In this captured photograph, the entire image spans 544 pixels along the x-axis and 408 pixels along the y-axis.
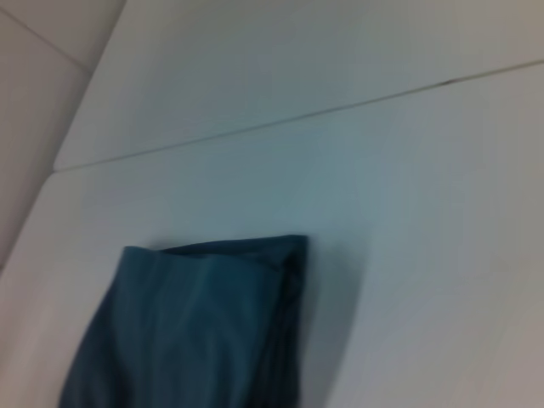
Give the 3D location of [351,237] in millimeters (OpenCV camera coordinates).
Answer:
(56, 24, 388)

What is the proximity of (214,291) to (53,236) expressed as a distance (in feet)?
1.259

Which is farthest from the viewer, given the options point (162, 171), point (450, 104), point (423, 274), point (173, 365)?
point (162, 171)

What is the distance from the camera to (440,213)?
0.349 meters

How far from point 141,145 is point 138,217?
0.400 ft

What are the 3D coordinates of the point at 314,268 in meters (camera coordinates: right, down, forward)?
(0.030, 0.048, 0.399)

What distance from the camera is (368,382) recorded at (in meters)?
0.328

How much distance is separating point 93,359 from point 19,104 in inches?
19.90

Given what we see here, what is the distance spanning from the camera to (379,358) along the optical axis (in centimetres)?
33.0

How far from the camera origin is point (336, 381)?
0.343 metres

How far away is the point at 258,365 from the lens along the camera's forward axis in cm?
37.3

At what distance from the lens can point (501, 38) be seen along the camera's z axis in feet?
1.263

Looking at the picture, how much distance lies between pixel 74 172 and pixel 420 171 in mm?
581

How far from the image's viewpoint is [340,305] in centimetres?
36.8

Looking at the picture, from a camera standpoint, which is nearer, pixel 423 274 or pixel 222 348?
pixel 423 274

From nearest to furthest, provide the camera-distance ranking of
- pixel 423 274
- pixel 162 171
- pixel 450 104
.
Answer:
1. pixel 423 274
2. pixel 450 104
3. pixel 162 171

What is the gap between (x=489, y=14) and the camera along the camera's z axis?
0.404 metres

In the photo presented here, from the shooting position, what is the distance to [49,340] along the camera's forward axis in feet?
2.012

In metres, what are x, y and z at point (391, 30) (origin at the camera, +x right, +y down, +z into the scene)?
(0.103, -0.159, 0.469)

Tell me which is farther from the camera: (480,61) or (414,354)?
(480,61)

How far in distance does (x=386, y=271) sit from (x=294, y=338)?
8.6 cm

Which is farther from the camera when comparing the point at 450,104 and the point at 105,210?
the point at 105,210

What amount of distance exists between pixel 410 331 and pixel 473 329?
0.039m
